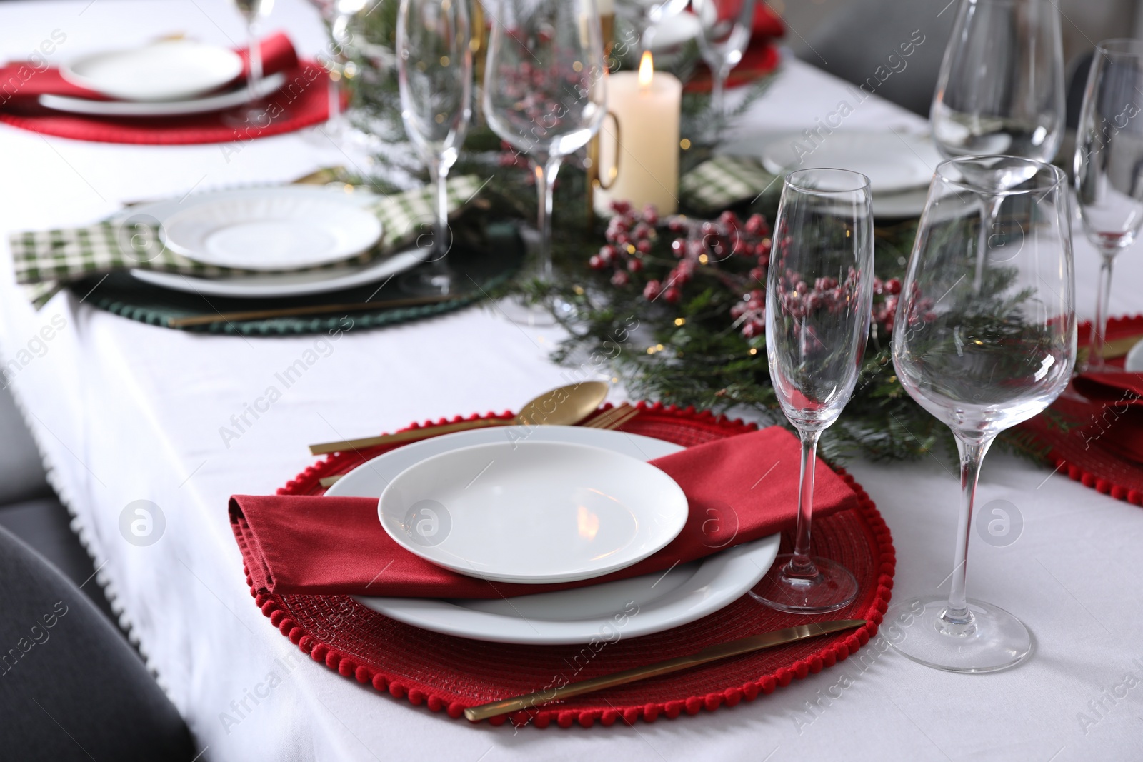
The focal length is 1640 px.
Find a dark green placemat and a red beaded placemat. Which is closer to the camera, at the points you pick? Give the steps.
Dark green placemat: at (173, 305), depth ≈ 136.9 cm
Red beaded placemat: at (553, 665), depth ≈ 91.6 cm
Compare the depths: 91.6 < 136.9
Closer: red beaded placemat
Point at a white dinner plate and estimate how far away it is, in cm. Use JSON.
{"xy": [569, 605], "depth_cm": 94.3}
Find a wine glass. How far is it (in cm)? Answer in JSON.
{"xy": [982, 358], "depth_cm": 90.9}
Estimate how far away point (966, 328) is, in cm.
90.3
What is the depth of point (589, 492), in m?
1.032
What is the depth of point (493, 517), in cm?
100.8
